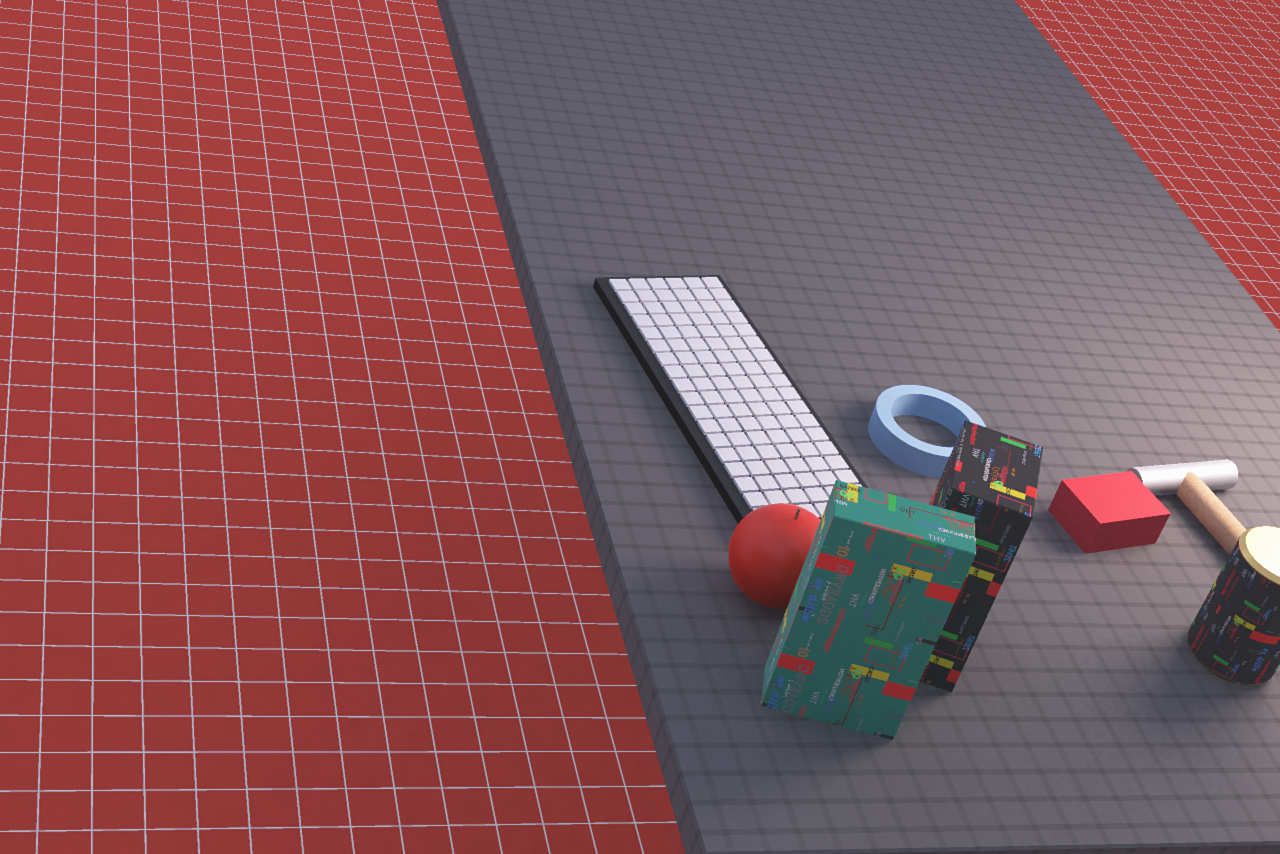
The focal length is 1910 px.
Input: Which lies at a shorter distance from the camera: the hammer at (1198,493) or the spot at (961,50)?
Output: the hammer at (1198,493)
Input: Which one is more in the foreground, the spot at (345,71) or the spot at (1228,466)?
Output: the spot at (1228,466)
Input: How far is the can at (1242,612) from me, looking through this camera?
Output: It's roughly 1.48 m from the lens.
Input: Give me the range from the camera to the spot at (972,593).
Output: Roughly 1.37 m from the viewpoint.
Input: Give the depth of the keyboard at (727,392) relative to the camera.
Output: The depth is 1.65 m.
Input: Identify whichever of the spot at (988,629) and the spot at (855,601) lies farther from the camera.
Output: It would be the spot at (988,629).
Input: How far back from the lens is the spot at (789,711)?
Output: Roughly 1.37 m.
